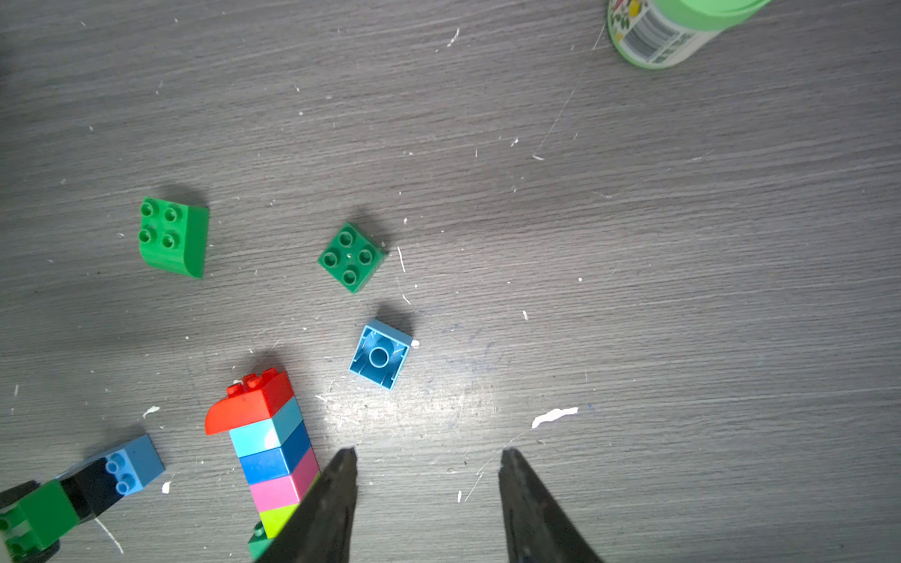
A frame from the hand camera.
Prompt: Which would a vertical shutter slit moving right-to-left across the frame expose first, the green-lidded jar or the curved green brick at (171, 238)?
Response: the green-lidded jar

Prompt: In photo terms, if a rope tied to the green-lidded jar is pulled rightwards, does the green-lidded jar move toward the centre or away from the centre?
Response: away from the centre

Prompt: If this photo is mirrored horizontally, which side of the curved green brick at (171, 238) will the green square brick at (352, 257) be on, left or right?
Response: left

